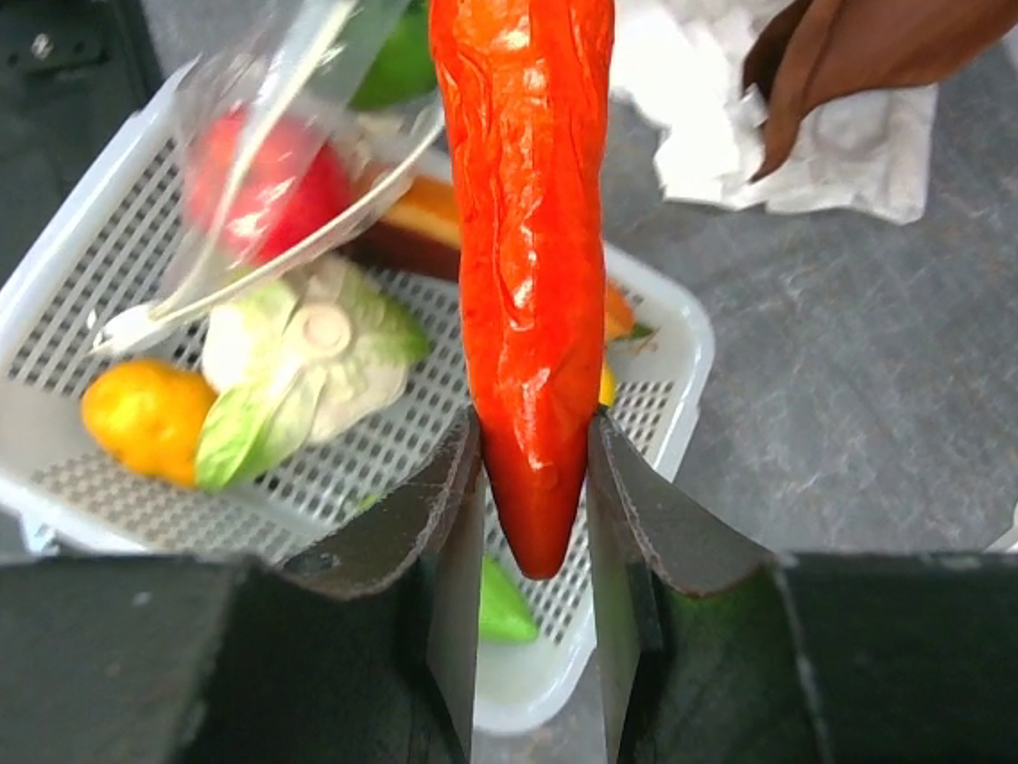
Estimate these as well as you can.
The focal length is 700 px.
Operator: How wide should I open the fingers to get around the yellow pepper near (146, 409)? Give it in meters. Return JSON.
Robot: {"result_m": 0.066}
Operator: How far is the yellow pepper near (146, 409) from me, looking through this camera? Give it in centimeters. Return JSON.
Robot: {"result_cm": 38.1}
